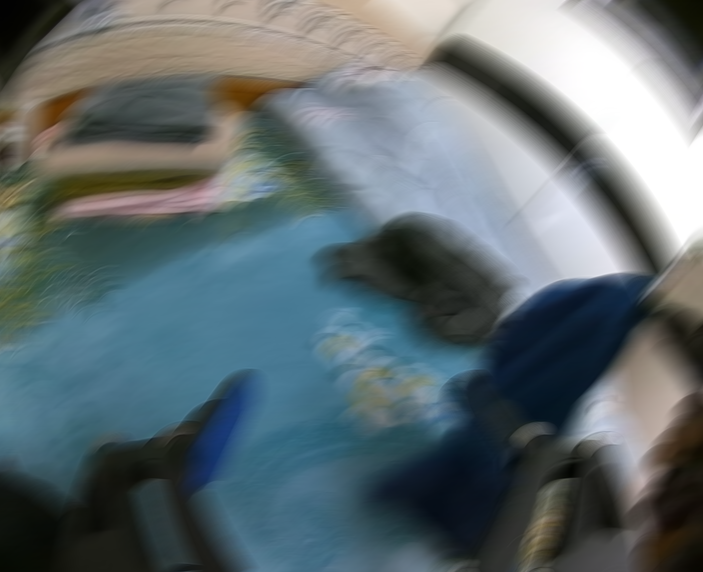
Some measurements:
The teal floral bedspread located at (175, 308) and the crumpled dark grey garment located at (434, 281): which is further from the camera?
the crumpled dark grey garment

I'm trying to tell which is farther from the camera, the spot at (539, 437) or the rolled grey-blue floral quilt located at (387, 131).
the rolled grey-blue floral quilt located at (387, 131)

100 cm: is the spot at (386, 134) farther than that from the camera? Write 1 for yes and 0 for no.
0

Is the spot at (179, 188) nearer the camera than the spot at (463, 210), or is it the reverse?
the spot at (179, 188)

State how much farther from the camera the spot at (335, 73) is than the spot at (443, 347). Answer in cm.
12.2 cm

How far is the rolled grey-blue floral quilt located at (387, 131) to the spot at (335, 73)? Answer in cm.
25.3 cm

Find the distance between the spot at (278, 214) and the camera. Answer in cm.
46.1 cm

